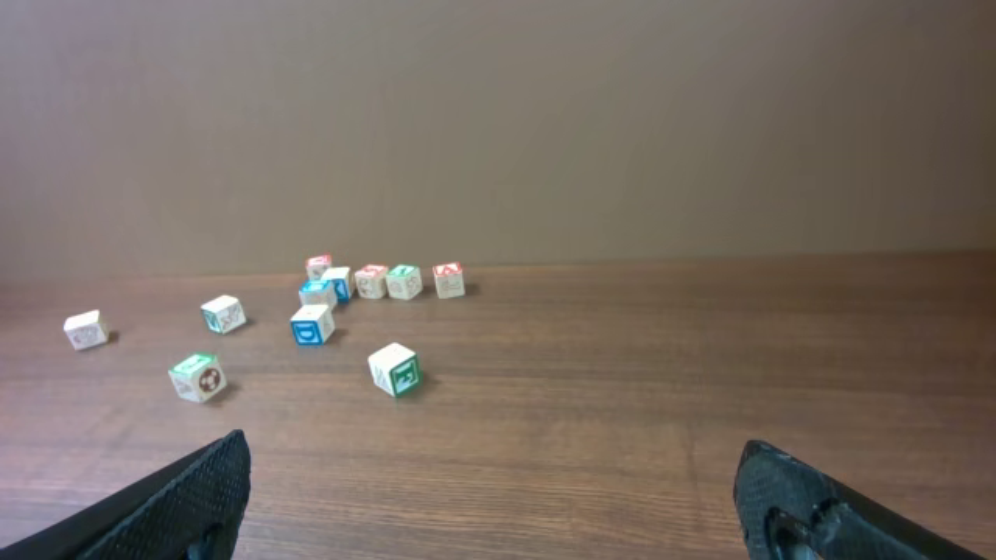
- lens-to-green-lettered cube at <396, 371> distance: 16.3 inches
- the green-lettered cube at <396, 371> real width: 1.7 inches
